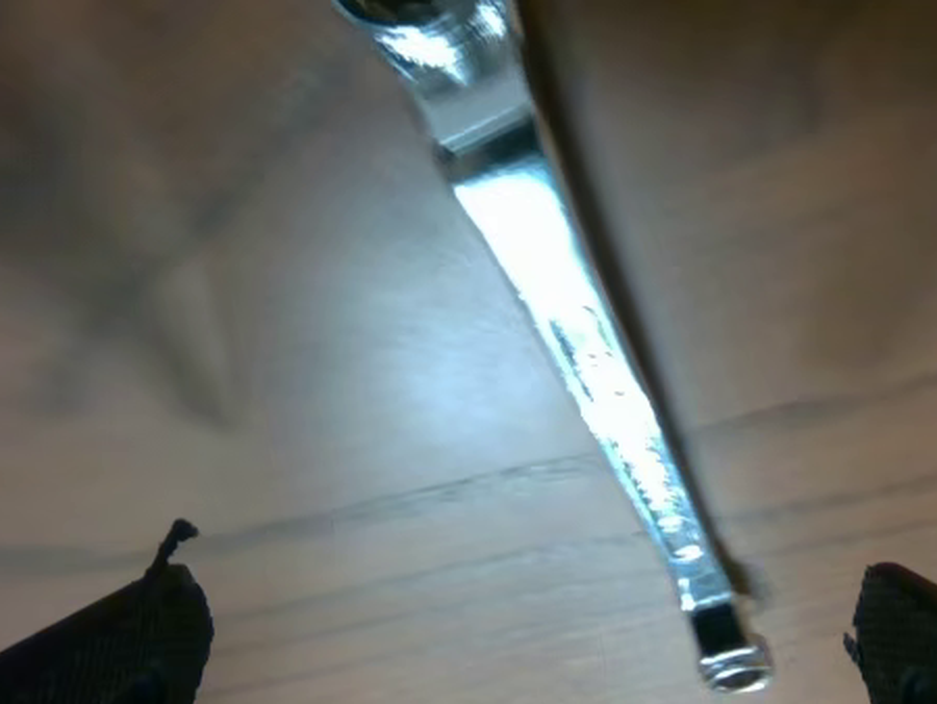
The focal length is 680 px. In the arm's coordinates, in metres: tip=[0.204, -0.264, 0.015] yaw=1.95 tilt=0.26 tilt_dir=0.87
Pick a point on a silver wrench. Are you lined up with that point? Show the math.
Silver wrench: at (450, 40)
Going straight down, the gripper lands at: (504, 473)
Gap right in the image ≈ -0.005 m
Gap up in the image ≈ 0.071 m
Image right, in the arm's axes = (cos(yaw), sin(yaw)) = (cos(1.95), sin(1.95)) = (-0.370, 0.929)
Image up, in the arm's axes = (-sin(yaw), cos(yaw)) = (-0.929, -0.370)
Move = gap right × image right + gap up × image up = -0.005 × (-0.370, 0.929) + 0.071 × (-0.929, -0.370) = (-0.064, -0.031) m
New position = tip + move = (0.204, -0.264) + (-0.064, -0.031) = (0.140, -0.295) m
Distance to move = √((-0.064)² + (-0.031)²) = 0.071 m
Lined up (within 0.02 m)? 0.071 ≥ 0.02, so no
